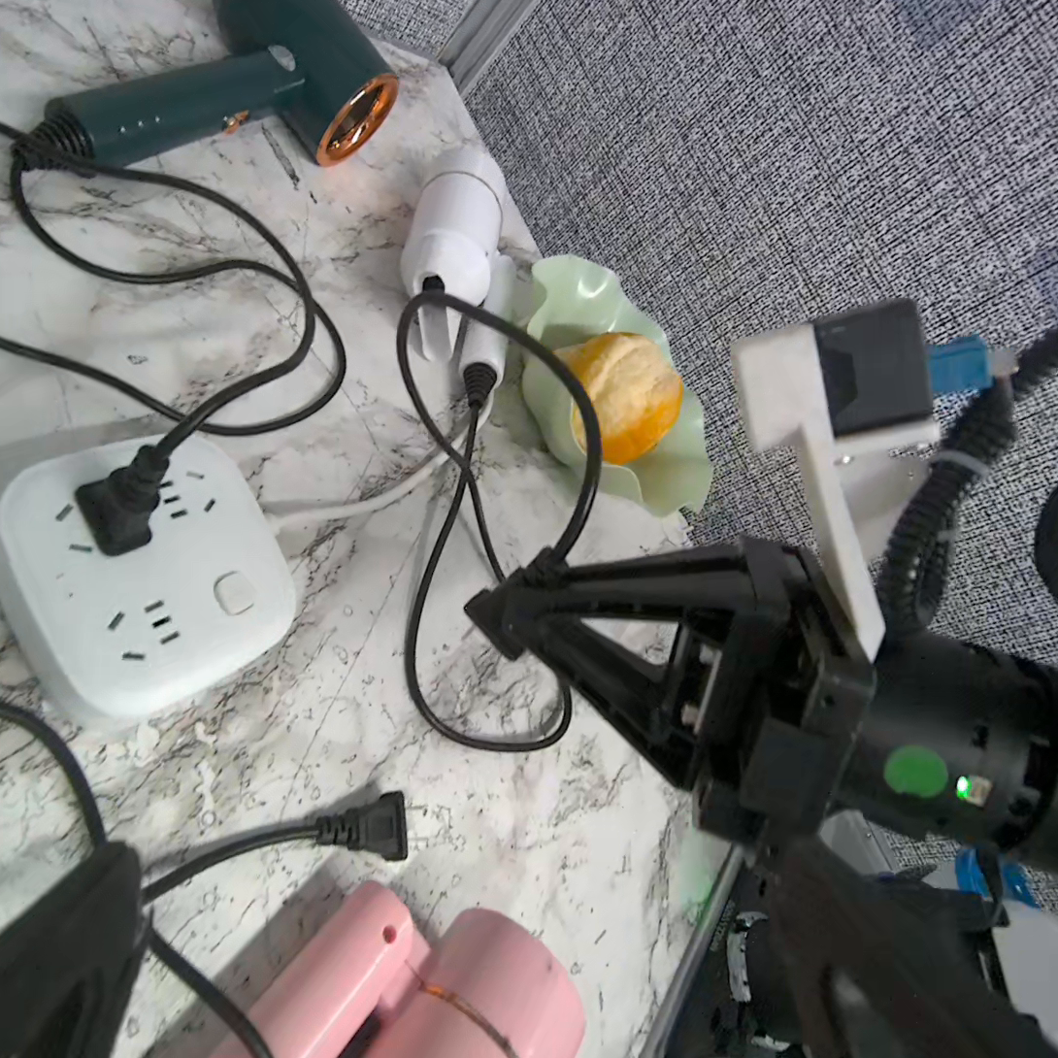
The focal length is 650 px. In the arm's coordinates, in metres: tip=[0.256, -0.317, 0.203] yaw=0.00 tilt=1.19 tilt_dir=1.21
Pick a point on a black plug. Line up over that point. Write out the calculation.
Black plug: pixel (366, 829)
Going straight down, the gripper lands at: (72, 920)
Error right in the picture ≈ 0.104 m
Error up in the picture ≈ 0.034 m
Picture right, in the arm's axes = (cos(yaw), sin(yaw)) = (cos(0.00), sin(0.00)) = (1.000, 0.000)
Picture up, in the arm's axes = (-sin(yaw), cos(yaw)) = (0.000, 1.000)
Move = error right × picture right + error up × picture up = 0.104 × (1.000, 0.000) + 0.034 × (0.000, 1.000) = (0.104, 0.034) m
New position = tip + move = (0.256, -0.317) + (0.104, 0.034) = (0.360, -0.283) m
Length of the move = √(0.104² + 0.034²) = 0.109 m
Lined up to begin with (within 0.02 m)? 0.109 ≥ 0.02, so no
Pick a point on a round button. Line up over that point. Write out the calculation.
Round button: pixel (230, 591)
Going straight down, the gripper lands at: (72, 920)
Error right in the picture ≈ 0.020 m
Error up in the picture ≈ 0.107 m
Picture right, in the arm's axes = (cos(yaw), sin(yaw)) = (cos(0.00), sin(0.00)) = (1.000, 0.000)
Picture up, in the arm's axes = (-sin(yaw), cos(yaw)) = (0.000, 1.000)
Move = error right × picture right + error up × picture up = 0.020 × (1.000, 0.000) + 0.107 × (0.000, 1.000) = (0.020, 0.107) m
New position = tip + move = (0.256, -0.317) + (0.020, 0.107) = (0.276, -0.210) m
Length of the move = √(0.020² + 0.107²) = 0.109 m
Lined up to begin with (within 0.02 m)? 0.109 ≥ 0.02, so no
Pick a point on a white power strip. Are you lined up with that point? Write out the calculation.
White power strip: pixel (133, 627)
Going straight down, the gripper lands at: (72, 920)
Error right in the picture ≈ -0.012 m, after correcting for the viewing angle (in raw pixels, the point is right of the landing spot)
Error up in the picture ≈ 0.084 m
Picture right, in the arm's axes = (cos(yaw), sin(yaw)) = (cos(0.00), sin(0.00)) = (1.000, 0.000)
Picture up, in the arm's axes = (-sin(yaw), cos(yaw)) = (0.000, 1.000)
Move = error right × picture right + error up × picture up = -0.012 × (1.000, 0.000) + 0.084 × (0.000, 1.000) = (-0.012, 0.084) m
New position = tip + move = (0.256, -0.317) + (-0.012, 0.084) = (0.244, -0.233) m
Length of the move = √((-0.012)² + 0.084²) = 0.085 m
Lined up (within 0.02 m)? 0.085 ≥ 0.02, so no
